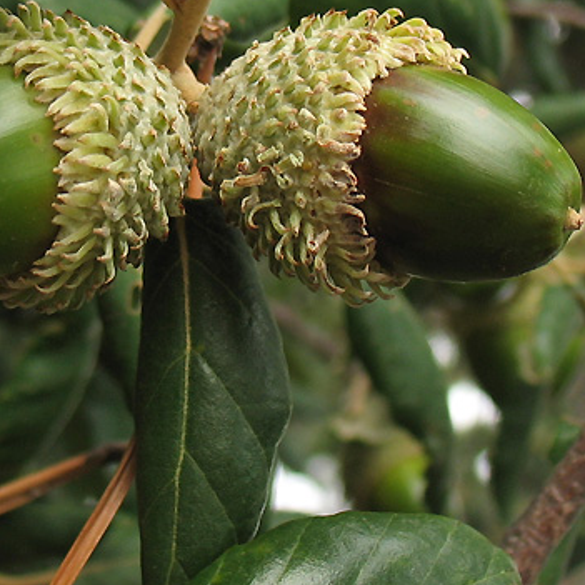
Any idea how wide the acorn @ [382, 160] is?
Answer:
2.5 cm.
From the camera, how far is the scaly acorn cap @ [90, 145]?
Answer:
15.9 cm.
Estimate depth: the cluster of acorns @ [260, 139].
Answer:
16.3 cm.
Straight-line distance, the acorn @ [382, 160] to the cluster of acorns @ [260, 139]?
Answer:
1.1 cm.
